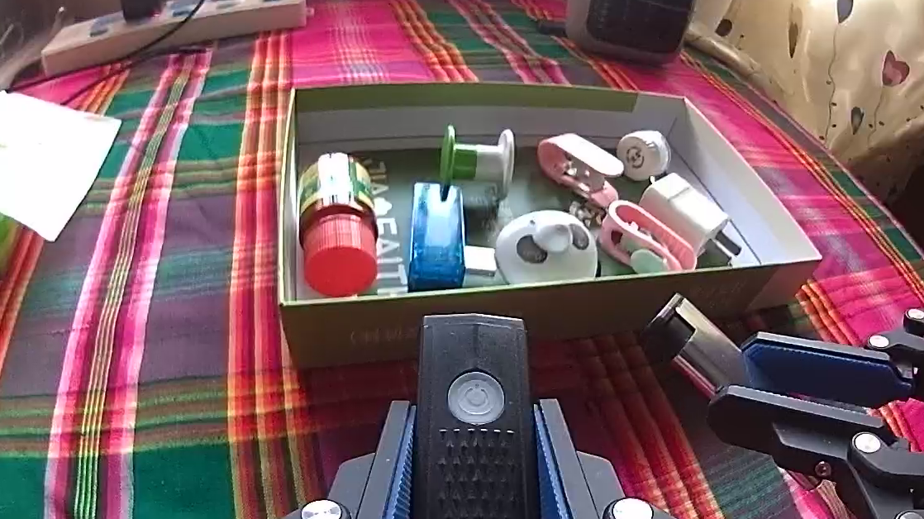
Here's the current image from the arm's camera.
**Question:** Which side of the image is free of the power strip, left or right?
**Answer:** Right

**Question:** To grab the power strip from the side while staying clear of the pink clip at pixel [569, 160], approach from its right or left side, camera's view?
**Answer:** Left

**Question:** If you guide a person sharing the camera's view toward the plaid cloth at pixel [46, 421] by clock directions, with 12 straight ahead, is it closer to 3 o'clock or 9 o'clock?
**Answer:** 9 o'clock

